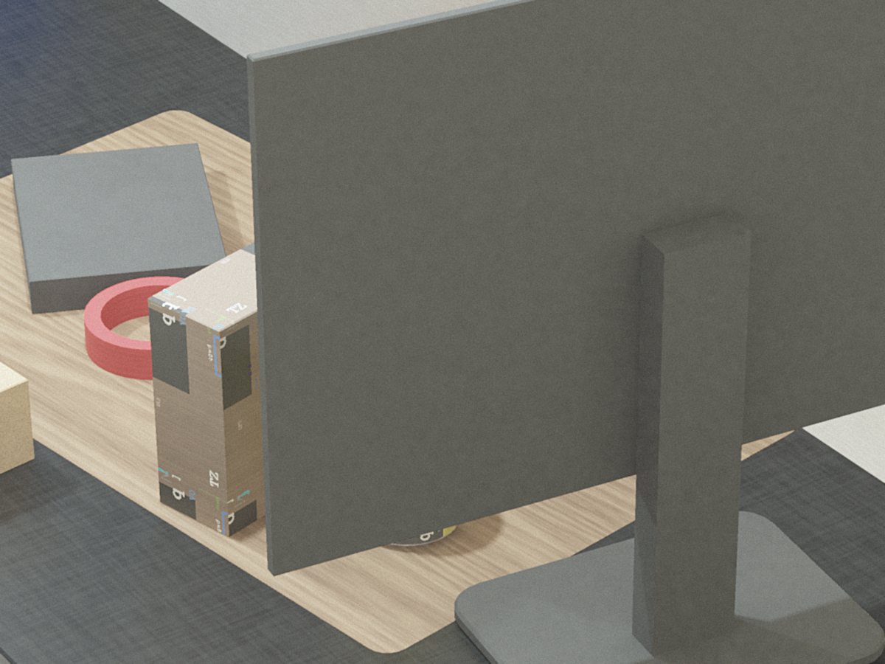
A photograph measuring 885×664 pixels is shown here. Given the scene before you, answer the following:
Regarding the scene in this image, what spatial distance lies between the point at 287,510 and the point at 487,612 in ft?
0.726

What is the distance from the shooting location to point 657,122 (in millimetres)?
1838

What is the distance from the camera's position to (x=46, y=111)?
2.625 m

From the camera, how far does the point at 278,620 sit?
2.037 meters

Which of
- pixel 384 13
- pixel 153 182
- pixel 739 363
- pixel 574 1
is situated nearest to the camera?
pixel 574 1

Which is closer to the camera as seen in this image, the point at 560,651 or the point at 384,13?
the point at 560,651

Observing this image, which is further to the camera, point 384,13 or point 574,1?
point 384,13

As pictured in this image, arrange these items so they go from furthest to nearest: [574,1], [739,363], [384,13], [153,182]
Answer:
1. [384,13]
2. [153,182]
3. [739,363]
4. [574,1]

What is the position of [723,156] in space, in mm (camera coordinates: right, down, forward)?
(155, -97, 1870)

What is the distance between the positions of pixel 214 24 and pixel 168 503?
88.93 inches

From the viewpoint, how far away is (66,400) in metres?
2.256

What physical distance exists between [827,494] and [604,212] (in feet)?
1.242

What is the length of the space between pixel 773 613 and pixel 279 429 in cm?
36.9

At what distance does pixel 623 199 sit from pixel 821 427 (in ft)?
5.502

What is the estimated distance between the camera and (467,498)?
6.235ft

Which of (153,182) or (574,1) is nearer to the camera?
(574,1)

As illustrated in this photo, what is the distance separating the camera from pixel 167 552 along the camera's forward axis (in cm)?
210.0

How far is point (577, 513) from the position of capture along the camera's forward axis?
84.04 inches

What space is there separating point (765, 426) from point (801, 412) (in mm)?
24

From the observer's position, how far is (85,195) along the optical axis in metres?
2.447

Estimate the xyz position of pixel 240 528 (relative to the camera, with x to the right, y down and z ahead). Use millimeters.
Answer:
(-127, 123, 2118)

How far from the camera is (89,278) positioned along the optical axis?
7.703 ft

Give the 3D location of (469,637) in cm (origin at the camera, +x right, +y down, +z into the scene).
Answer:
(1.6, 18.2, 201.6)
